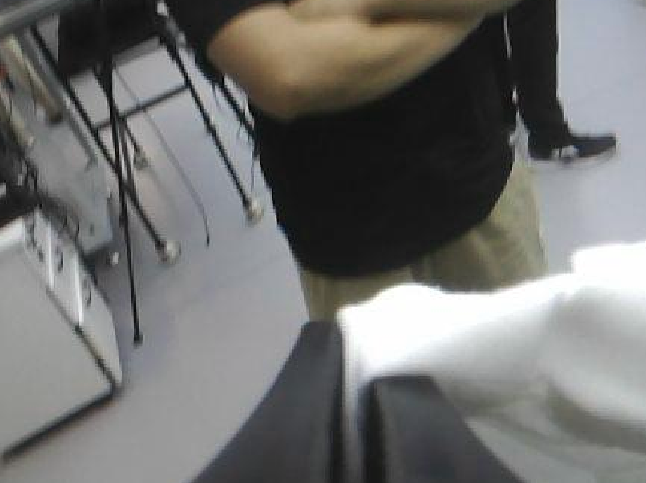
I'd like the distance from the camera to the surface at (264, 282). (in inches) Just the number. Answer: 103.7
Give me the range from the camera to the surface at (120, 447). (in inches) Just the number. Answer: 89.5
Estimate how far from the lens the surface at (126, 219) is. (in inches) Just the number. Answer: 118.7
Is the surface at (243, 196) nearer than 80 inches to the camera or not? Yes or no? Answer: no
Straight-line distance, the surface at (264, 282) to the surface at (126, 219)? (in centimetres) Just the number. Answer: 73.6
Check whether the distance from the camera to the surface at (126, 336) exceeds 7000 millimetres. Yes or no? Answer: no
